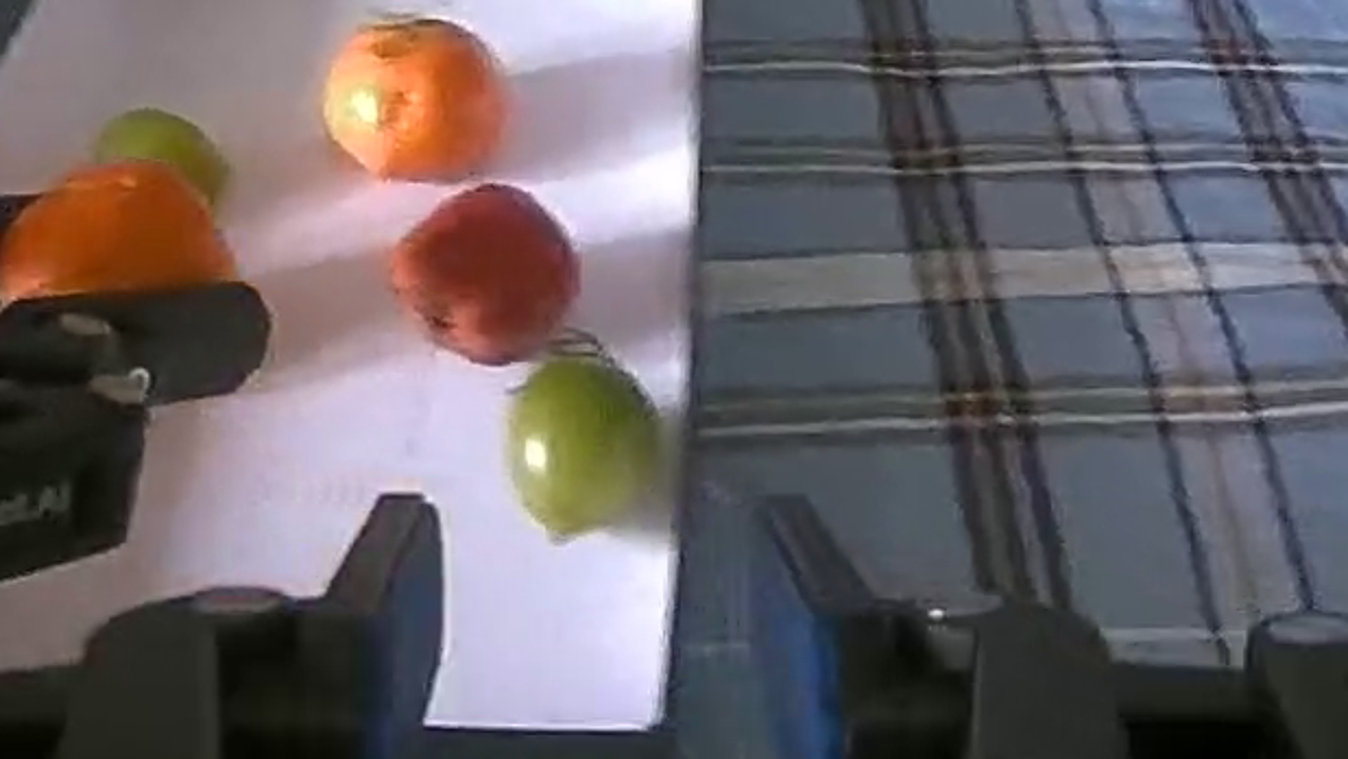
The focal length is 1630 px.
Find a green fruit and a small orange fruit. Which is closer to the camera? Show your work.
Green fruit: pixel (581, 448), depth ≈ 28.1 cm
Small orange fruit: pixel (411, 103), depth ≈ 35.3 cm
Comparison: 28.1 < 35.3
Closer: green fruit
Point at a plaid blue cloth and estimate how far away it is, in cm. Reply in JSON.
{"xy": [1174, 241], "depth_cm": 34.0}
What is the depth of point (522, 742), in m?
0.218
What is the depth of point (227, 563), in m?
0.293
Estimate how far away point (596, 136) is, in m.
0.381
